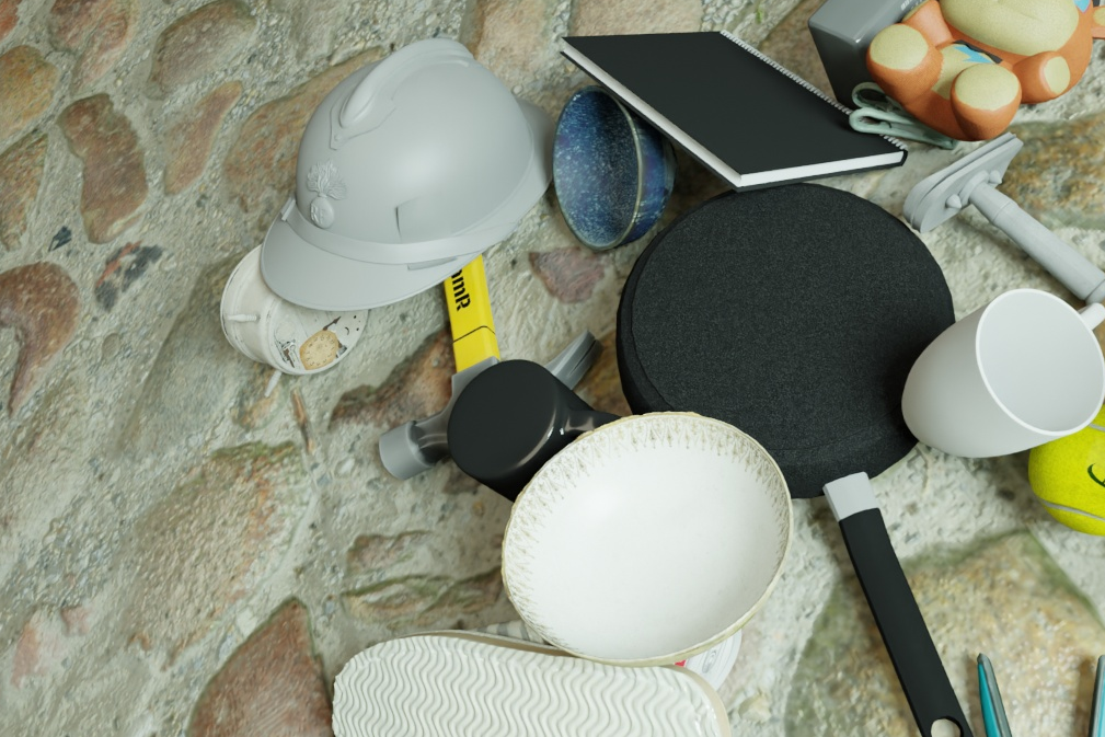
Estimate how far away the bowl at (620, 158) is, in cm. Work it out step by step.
Edge pixels: (602, 88), (602, 251)
Physical size ≈ 11.7 cm
Size in the image = 251 - 88 = 163 px
Focal length ≈ 1000 px
Distance = focal length * physical size / size in the image = 1000 * 11.7 / 163 = 71.8 cm
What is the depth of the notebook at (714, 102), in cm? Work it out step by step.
Edge pixels: (563, 41), (904, 161)
Physical size ≈ 24.6 cm
Size in the image = sqrt((904 - 563)^2 + (161 - 41)^2) = 361 px
Distance = focal length * physical size / size in the image = 1000 * 24.6 / 361 = 68.1 cm
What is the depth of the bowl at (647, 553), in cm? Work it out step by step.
Edge pixels: (503, 539), (792, 539)
Physical size ≈ 14.7 cm
Size in the image = 792 - 503 = 289 px
Distance = focal length * physical size / size in the image = 1000 * 14.7 / 289 = 50.9 cm
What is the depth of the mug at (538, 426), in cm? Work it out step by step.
Edge pixels: (458, 468), (564, 384)
Physical size ≈ 8.4 cm
Size in the image = sqrt((564 - 458)^2 + (468 - 384)^2) = 135 px
Distance = focal length * physical size / size in the image = 1000 * 8.4 / 135 = 62.2 cm
